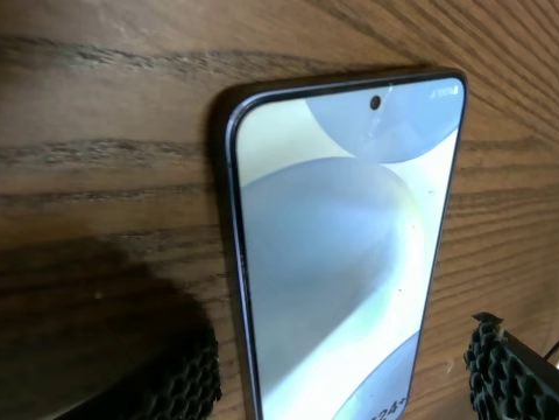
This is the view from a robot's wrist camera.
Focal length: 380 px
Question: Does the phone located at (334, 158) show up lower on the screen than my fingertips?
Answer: no

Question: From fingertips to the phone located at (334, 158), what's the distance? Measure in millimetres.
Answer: 47 millimeters

